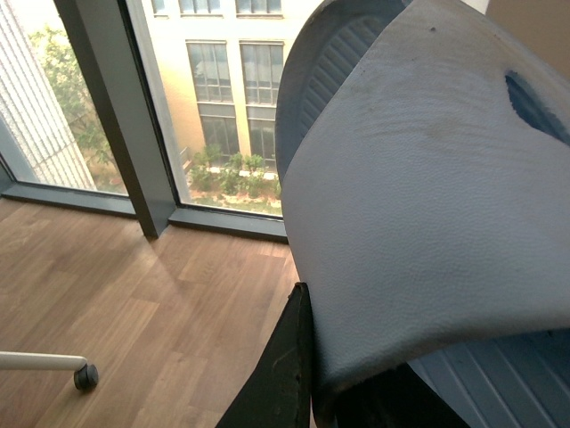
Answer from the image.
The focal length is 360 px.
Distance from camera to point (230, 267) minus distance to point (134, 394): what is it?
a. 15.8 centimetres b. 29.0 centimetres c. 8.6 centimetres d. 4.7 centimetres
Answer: b
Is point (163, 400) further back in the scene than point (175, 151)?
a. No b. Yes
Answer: a
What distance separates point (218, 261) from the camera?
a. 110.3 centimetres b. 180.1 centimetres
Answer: a
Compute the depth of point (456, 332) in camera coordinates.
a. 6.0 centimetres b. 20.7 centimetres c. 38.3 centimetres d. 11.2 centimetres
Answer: a
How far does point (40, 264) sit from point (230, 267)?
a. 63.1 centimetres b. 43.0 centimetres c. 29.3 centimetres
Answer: a
